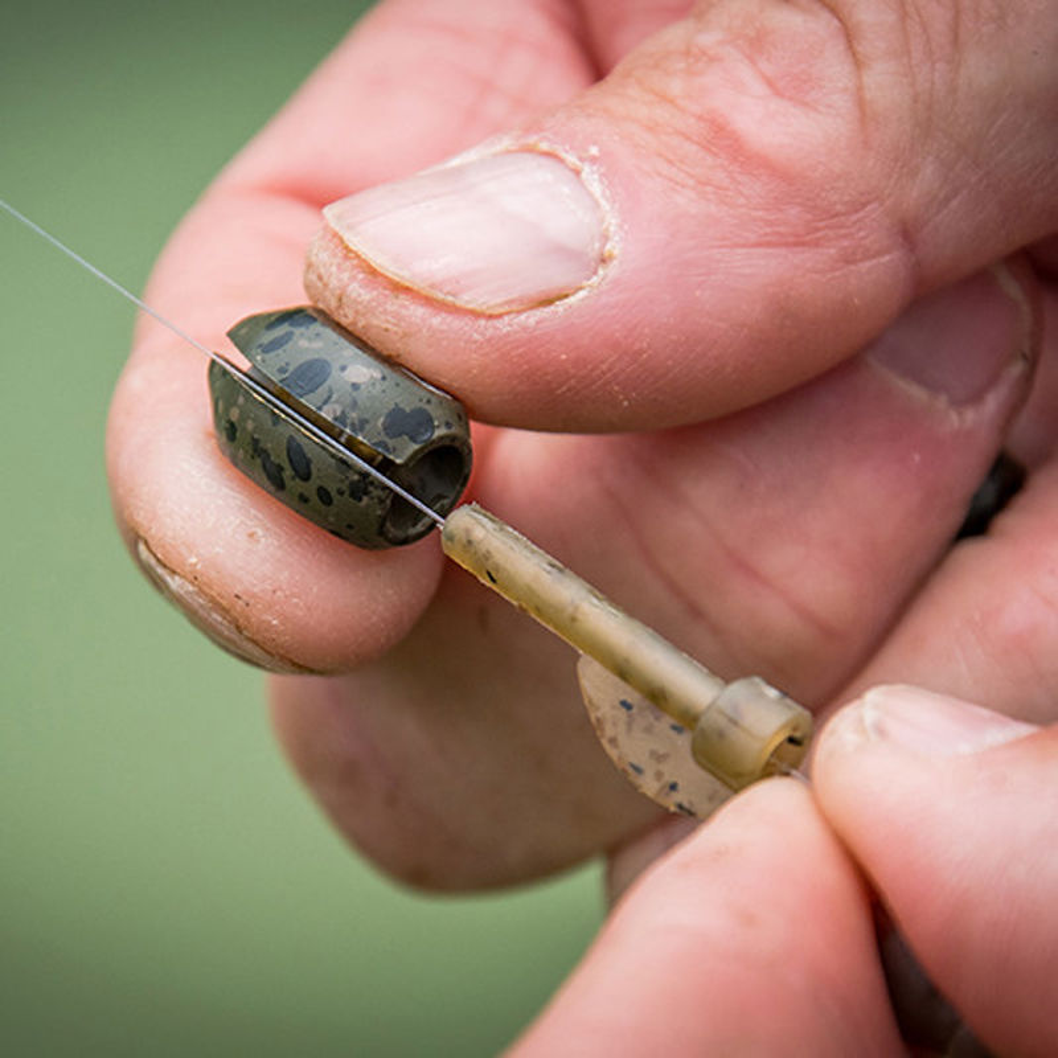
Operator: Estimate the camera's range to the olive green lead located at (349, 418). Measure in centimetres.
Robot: Estimated at 12.1 cm.
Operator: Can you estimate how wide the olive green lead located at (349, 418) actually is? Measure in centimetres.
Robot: Something like 0.9 cm.
